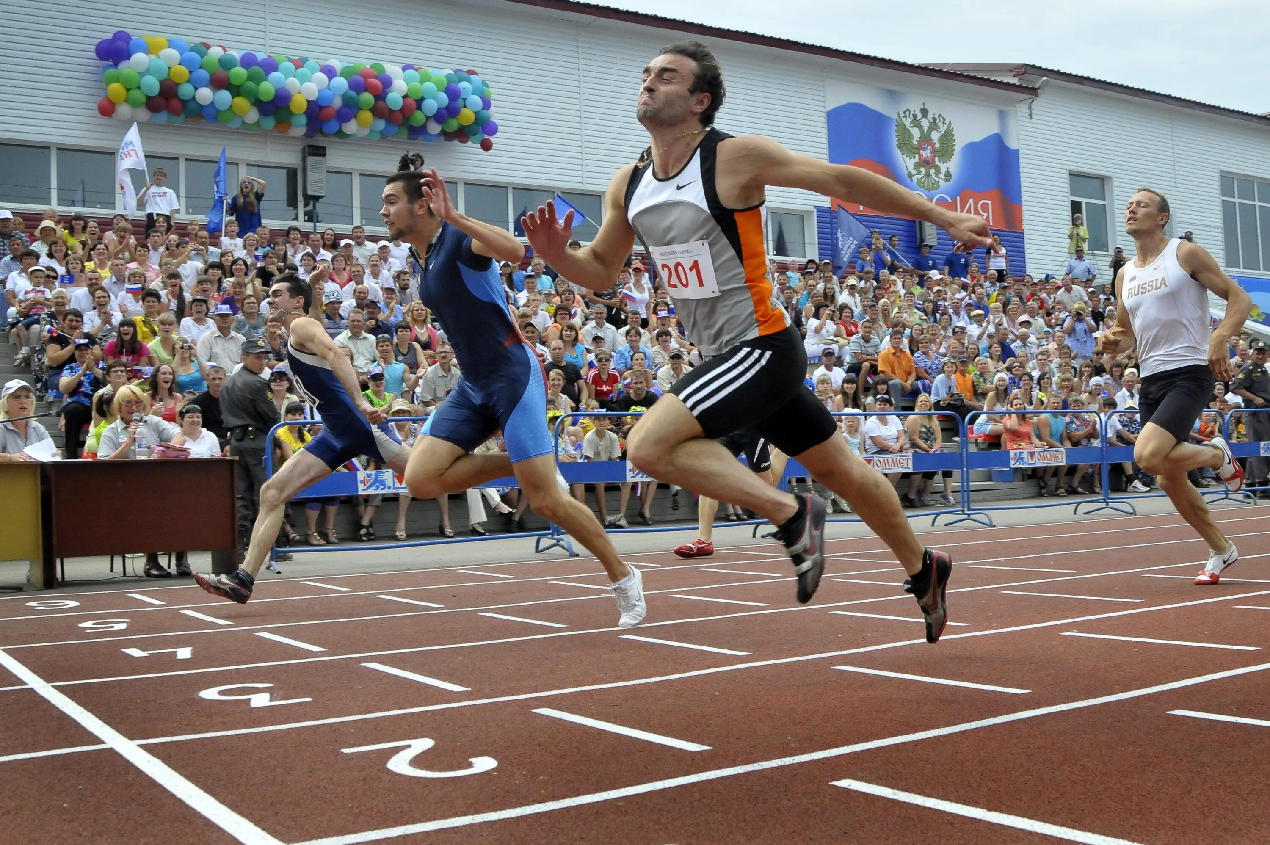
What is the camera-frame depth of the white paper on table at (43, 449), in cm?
1103.9
